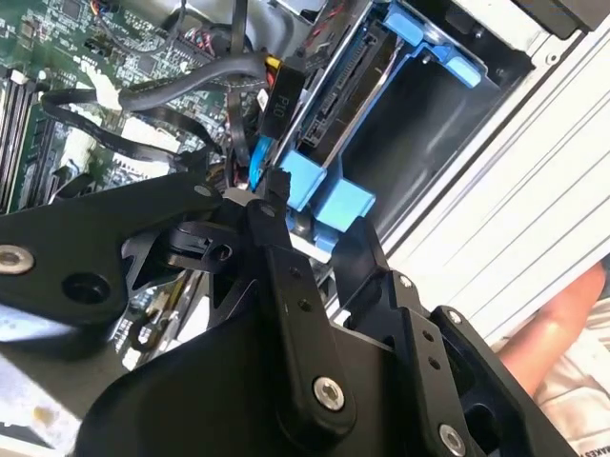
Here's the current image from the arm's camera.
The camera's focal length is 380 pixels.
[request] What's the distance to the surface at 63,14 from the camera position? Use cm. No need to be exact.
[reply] About 27 centimetres.
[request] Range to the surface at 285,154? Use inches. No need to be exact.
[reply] Roughly 7 inches from the viewpoint.
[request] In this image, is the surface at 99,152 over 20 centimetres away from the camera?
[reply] yes
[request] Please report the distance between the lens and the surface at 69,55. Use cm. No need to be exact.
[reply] Around 28 centimetres.
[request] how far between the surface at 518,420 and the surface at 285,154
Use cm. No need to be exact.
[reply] The distance is about 14 centimetres.
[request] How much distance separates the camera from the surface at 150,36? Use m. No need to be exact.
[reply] Looks like 0.28 metres.
